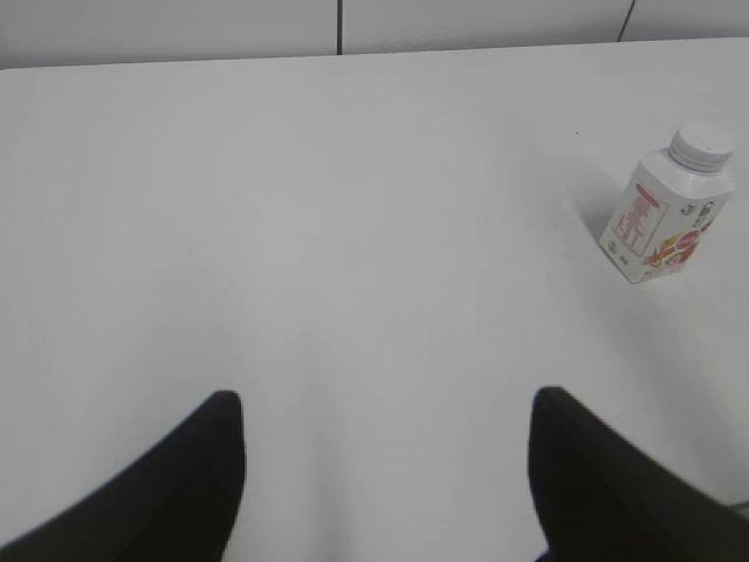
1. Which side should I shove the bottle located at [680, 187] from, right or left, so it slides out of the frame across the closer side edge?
left
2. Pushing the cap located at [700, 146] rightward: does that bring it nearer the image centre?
no
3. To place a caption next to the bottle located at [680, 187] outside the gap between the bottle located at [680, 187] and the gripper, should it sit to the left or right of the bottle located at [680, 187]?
right
